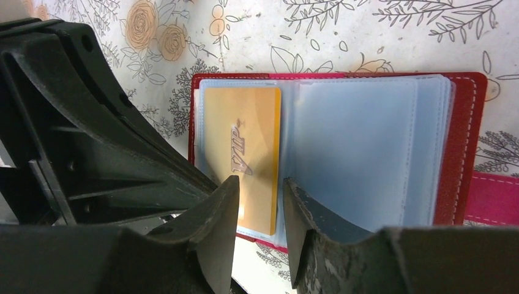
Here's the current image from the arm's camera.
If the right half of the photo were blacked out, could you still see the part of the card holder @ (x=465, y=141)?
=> No
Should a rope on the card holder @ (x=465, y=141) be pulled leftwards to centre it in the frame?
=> Yes
